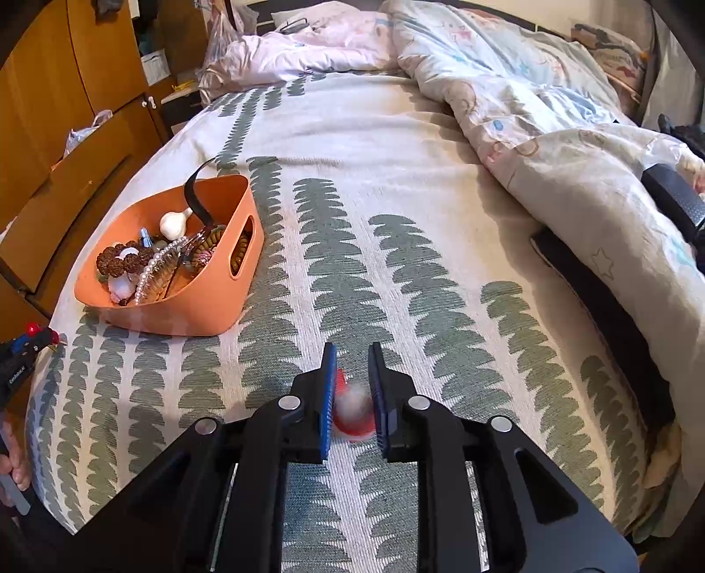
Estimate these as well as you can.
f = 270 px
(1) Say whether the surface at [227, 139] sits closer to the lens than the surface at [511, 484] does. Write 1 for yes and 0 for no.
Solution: 0
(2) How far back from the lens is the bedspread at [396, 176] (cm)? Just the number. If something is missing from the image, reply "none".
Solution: 30.9
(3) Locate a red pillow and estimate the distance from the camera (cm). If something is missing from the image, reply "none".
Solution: none
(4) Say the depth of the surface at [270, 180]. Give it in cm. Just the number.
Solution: 32.6
